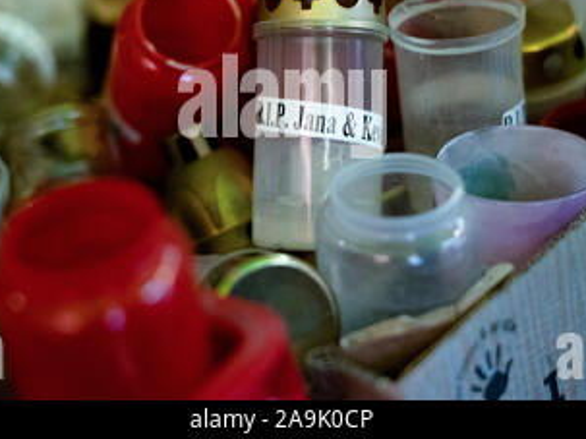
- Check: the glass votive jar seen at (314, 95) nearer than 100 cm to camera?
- yes
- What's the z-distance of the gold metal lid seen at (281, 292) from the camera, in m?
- 0.581 m
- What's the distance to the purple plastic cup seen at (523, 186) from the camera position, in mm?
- 633 mm
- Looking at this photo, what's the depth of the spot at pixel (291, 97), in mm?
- 625 mm
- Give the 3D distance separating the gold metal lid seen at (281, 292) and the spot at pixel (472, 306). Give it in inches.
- 3.2 in
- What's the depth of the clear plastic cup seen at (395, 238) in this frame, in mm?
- 557 mm
